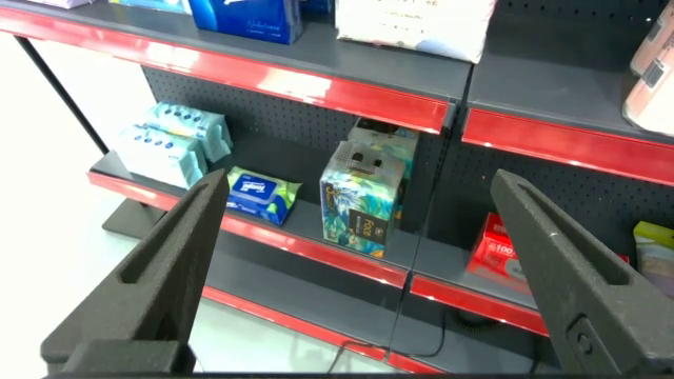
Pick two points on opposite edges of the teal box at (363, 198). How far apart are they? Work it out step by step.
Actual span ≈ 13.4 cm
Endpoints: (321, 185), (394, 208)
Span in the image = √((394 - 321)² + (208 - 185)²) = 77 px
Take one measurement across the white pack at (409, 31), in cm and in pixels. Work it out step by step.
Actual span ≈ 19.3 cm
Endpoints: (339, 31), (486, 31)
Span in the image = 486 - 339 = 147 px
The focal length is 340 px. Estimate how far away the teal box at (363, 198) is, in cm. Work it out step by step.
Distance = focal length · actual span / span in the image = 340 · 13.4 / 77 = 59.2 cm
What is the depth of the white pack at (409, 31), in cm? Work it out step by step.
Distance = focal length · actual span / span in the image = 340 · 19.3 / 147 = 44.6 cm
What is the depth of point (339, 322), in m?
0.991
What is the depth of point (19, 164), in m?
1.623
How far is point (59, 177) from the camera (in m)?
1.580
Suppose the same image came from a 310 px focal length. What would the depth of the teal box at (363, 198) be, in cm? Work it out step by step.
Distance = focal length · actual span / span in the image = 310 · 13.4 / 77 = 53.9 cm
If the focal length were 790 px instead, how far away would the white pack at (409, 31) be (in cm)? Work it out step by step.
Distance = focal length · actual span / span in the image = 790 · 19.3 / 147 = 103.7 cm
